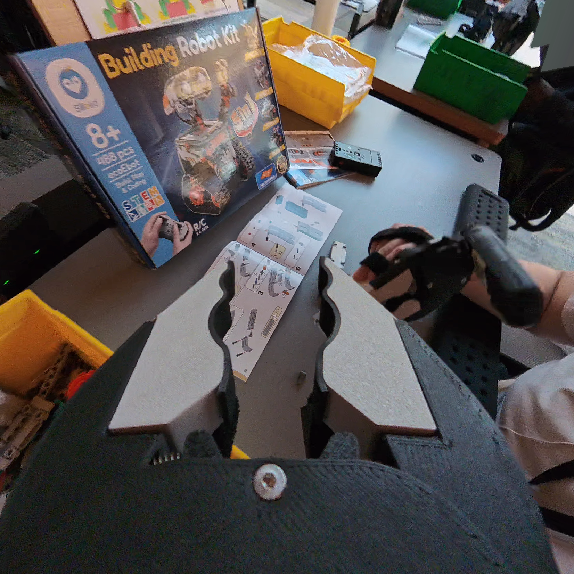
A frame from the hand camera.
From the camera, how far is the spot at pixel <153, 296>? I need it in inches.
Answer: 14.6 inches or so.
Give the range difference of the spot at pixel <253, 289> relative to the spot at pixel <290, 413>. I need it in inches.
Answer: About 2.5 inches further away.
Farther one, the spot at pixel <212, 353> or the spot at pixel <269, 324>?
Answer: The more distant is the spot at pixel <269, 324>.
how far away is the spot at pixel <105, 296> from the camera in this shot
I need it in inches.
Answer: It's roughly 14.0 inches from the lens.
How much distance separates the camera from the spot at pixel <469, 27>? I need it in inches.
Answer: I'd say 50.6 inches.
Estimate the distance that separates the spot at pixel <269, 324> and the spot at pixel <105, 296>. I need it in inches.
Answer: I get 8.6 inches.
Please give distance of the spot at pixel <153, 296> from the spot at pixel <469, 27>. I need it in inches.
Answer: Close to 70.4 inches.
